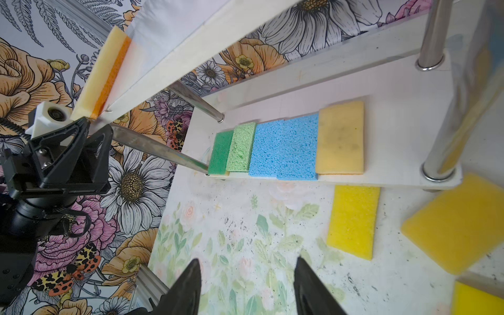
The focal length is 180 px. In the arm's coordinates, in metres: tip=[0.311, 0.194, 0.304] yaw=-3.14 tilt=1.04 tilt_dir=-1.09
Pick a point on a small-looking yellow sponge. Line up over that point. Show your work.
Small-looking yellow sponge: at (350, 235)
Going straight down, the gripper lands at: (347, 253)
Gap right in the picture ≈ 0.011 m
Gap up in the picture ≈ 0.026 m
Picture right, in the arm's axes = (cos(yaw), sin(yaw)) = (cos(-3.14), sin(-3.14)) = (-1.000, -0.002)
Picture up, in the arm's axes = (-sin(yaw), cos(yaw)) = (0.002, -1.000)
Move = gap right · picture right + gap up · picture up = 0.011 · (-1.000, -0.002) + 0.026 · (0.002, -1.000) = (-0.011, -0.026) m
Target = tip + move = (0.311, 0.194) + (-0.011, -0.026) = (0.300, 0.168) m
Distance to move = √((-0.011)² + (-0.026)²) = 0.028 m
Lined up to begin with (within 0.02 m)? 0.028 ≥ 0.02, so no
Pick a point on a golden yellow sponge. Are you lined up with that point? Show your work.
Golden yellow sponge: at (95, 93)
Going straight down, the gripper lands at: (347, 253)
Gap right in the picture ≈ -0.184 m
Gap up in the picture ≈ 0.174 m
Picture right, in the arm's axes = (cos(yaw), sin(yaw)) = (cos(-3.14), sin(-3.14)) = (-1.000, -0.002)
Picture up, in the arm's axes = (-sin(yaw), cos(yaw)) = (0.002, -1.000)
Move = gap right · picture right + gap up · picture up = -0.184 · (-1.000, -0.002) + 0.174 · (0.002, -1.000) = (0.184, -0.174) m
Target = tip + move = (0.311, 0.194) + (0.184, -0.174) = (0.495, 0.020) m
Distance to move = √(0.184² + (-0.174)²) = 0.253 m
Lined up (within 0.02 m)? 0.253 ≥ 0.02, so no
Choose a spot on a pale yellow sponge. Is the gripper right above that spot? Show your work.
Pale yellow sponge: at (340, 139)
Going straight down, the gripper lands at: (347, 253)
Gap right in the picture ≈ 0.036 m (as if seen from straight overhead; perspective puts the point's pixel left of the landing spot)
Gap up in the picture ≈ 0.160 m
Picture right, in the arm's axes = (cos(yaw), sin(yaw)) = (cos(-3.14), sin(-3.14)) = (-1.000, -0.002)
Picture up, in the arm's axes = (-sin(yaw), cos(yaw)) = (0.002, -1.000)
Move = gap right · picture right + gap up · picture up = 0.036 · (-1.000, -0.002) + 0.160 · (0.002, -1.000) = (-0.036, -0.160) m
Target = tip + move = (0.311, 0.194) + (-0.036, -0.160) = (0.275, 0.034) m
Distance to move = √((-0.036)² + (-0.160)²) = 0.164 m
Lined up (within 0.02 m)? 0.164 ≥ 0.02, so no
